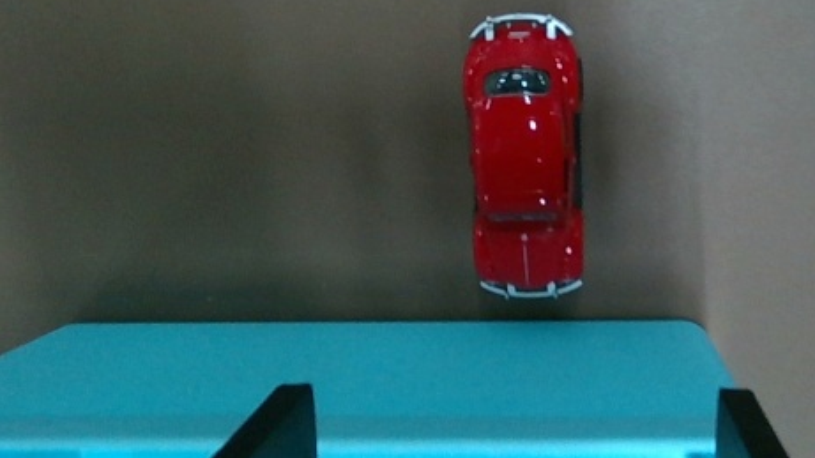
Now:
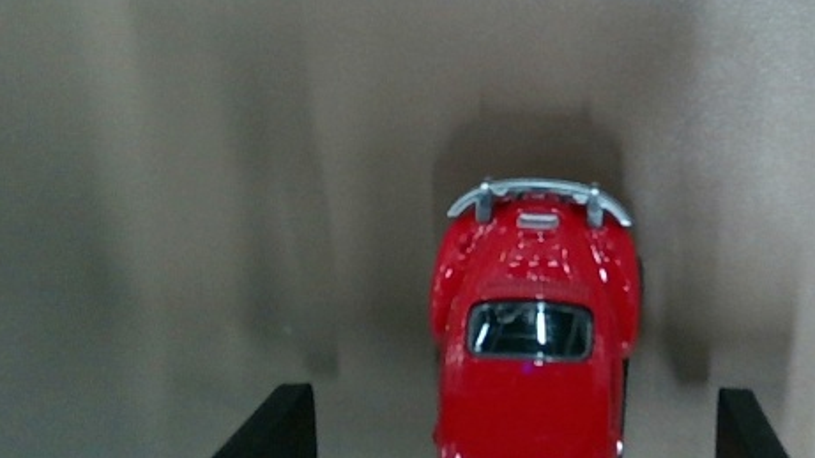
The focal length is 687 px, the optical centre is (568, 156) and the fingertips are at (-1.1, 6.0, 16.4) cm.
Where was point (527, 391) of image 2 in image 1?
[518, 112]
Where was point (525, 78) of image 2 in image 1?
out of view
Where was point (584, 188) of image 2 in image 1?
[544, 16]
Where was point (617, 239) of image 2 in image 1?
[564, 43]
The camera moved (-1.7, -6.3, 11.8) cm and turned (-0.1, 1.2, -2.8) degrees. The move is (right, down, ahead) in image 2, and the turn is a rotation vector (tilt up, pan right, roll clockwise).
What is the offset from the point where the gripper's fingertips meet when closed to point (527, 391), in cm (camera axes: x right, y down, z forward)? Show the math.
In image 1: (518, 112)
Lens distortion: small
Without the rotation = (518, 112) rotated by (0.1, -1.2, 2.8) degrees = (506, 108)
Disparity in y = 108 - 391 = -283 px
Pixels from centre = 108 - 156 = -48 px
Depth = (focal length × move down - pixels from centre × move ahead) / disparity = (687 × (-6.3) - (-48) × 11.8) / (-283) = (-4328.1 - (-566.4)) / (-283) = -3761.7 / (-283) = 13.3 cm
Right of the camera = (x - centre x) × depth / focal length = (527 - 568) × 13.3 / 687 = -0.8 cm
Down from the camera = (y - centre y) × depth / focal length = (391 - 156) × 13.3 / 687 = 4.5 cm
From the fingertips = (right, down, depth) - fingertips = (-0.8, 4.5, 13.3) - (-1.1, 6.0, 16.4) = (0.3, -1.5, -3.1) cm
If I closed now, would that point be between the fingertips? maybe
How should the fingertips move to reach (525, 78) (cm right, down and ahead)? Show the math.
In image 1: out of view, so can't triangulate
Estimated depth ≈ 15.7 cm
Right of the camera = (x - centre x) × depth / focal length = (525 - 568) × 15.7 / 687 = -1.0 cm
Down from the camera = (y - centre y) × depth / focal length = (78 - 156) × 15.7 / 687 = -1.8 cm
From the fingertips = (right, down, depth) - fingertips = (-1.0, -1.8, 15.7) - (-1.1, 6.0, 16.4) = (0.1, -7.8, -0.7) cm
If I closed now, would that point be between the fingertips? no
